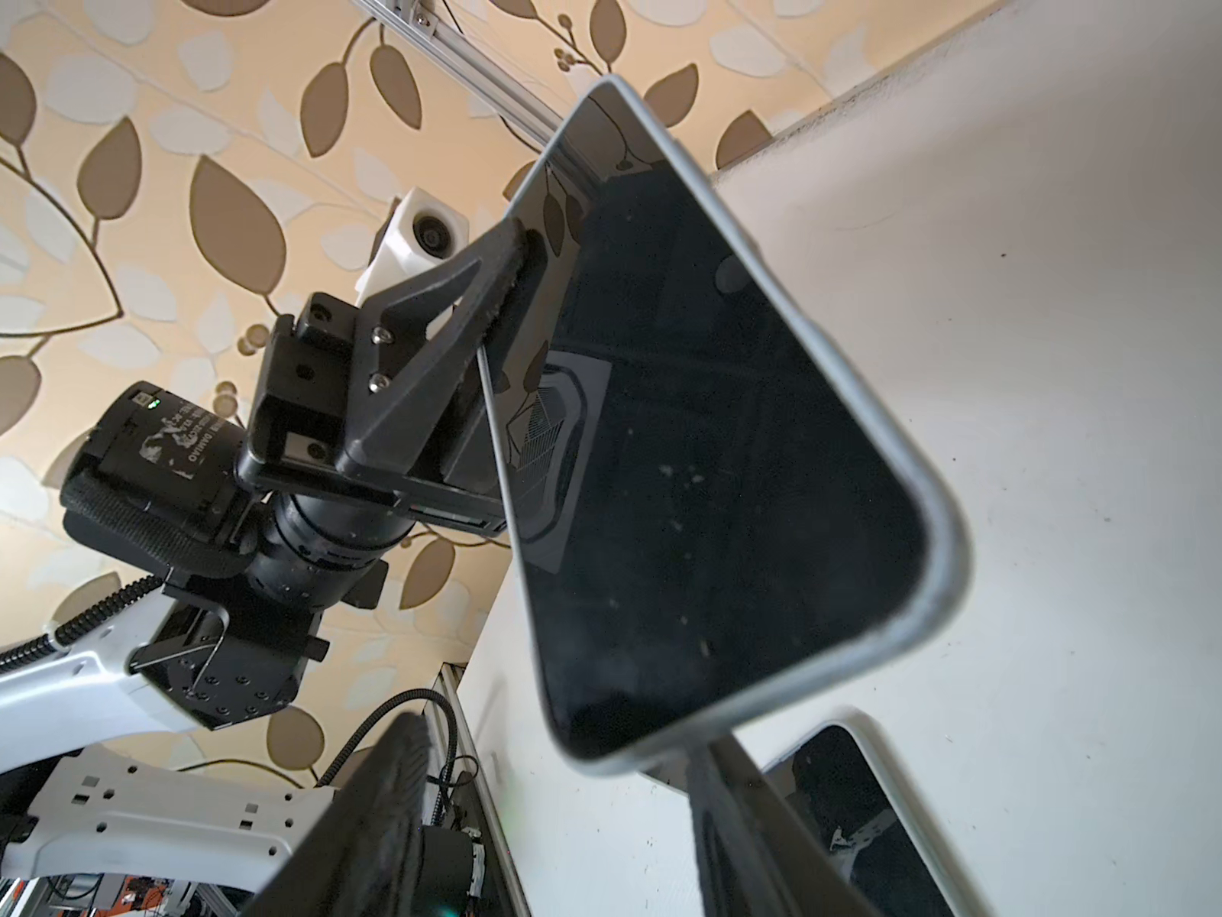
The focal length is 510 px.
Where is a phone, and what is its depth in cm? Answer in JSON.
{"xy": [737, 526], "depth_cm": 7.5}
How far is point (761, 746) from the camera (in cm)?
29.2
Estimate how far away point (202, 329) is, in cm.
62.7
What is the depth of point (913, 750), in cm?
23.0
